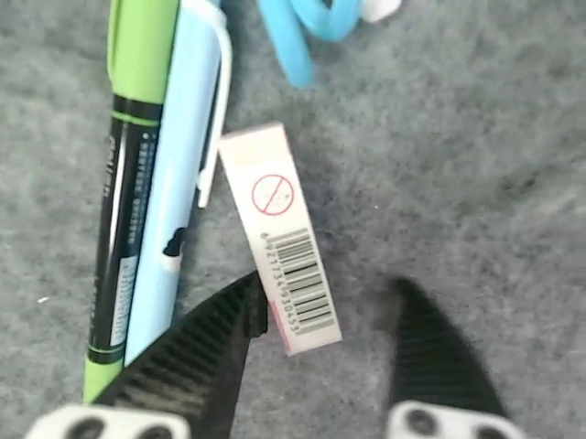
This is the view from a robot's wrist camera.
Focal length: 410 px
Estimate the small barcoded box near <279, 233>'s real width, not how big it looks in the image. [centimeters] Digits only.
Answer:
1.7
